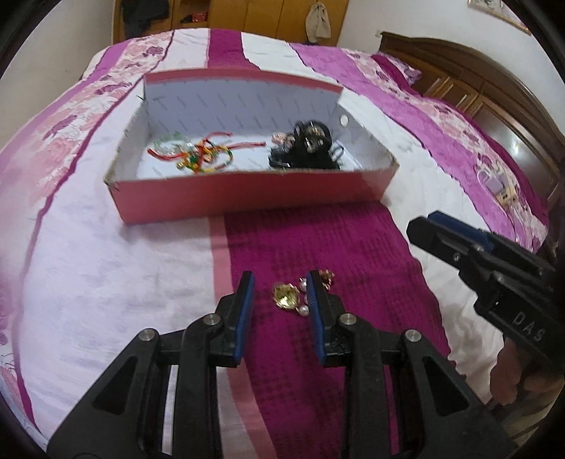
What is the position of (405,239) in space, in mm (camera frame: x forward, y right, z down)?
(196, 131, 16)

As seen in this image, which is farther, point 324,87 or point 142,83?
point 142,83

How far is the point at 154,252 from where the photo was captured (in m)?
0.14

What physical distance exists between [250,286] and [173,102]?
0.24m

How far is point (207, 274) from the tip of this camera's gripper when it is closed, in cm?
4.8

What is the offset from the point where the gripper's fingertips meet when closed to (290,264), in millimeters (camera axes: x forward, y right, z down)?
(24, 9, -6)

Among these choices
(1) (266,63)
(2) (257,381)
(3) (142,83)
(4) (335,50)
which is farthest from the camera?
(4) (335,50)

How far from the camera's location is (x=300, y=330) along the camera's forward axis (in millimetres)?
127

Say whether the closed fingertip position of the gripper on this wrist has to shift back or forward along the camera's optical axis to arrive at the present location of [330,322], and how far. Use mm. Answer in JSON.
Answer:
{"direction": "back", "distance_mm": 59}

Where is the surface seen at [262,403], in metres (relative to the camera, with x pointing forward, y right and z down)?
(0.095, -0.010, 0.105)

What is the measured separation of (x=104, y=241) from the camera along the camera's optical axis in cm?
13.0

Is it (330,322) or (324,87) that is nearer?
(330,322)

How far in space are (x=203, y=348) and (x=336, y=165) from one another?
0.709 feet

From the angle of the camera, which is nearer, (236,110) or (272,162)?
(272,162)

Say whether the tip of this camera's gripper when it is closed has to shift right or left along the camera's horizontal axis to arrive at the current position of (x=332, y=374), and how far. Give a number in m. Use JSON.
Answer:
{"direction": "right", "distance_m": 0.035}

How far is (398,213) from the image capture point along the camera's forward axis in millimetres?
219

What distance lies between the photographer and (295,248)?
164mm

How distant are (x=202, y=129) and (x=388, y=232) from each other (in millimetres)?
257

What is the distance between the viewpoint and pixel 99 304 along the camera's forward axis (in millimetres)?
101

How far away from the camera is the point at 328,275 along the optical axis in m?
0.15

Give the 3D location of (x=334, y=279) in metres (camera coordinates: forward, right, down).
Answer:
(0.154, 0.042, 0.041)

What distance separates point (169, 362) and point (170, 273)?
7.9cm

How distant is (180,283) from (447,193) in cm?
38.7

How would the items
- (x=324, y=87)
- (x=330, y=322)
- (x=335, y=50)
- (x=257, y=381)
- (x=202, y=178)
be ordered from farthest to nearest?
(x=335, y=50)
(x=324, y=87)
(x=202, y=178)
(x=257, y=381)
(x=330, y=322)

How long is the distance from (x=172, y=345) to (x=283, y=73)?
287 millimetres

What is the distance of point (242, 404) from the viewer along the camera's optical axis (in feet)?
0.30

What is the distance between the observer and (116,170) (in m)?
0.13
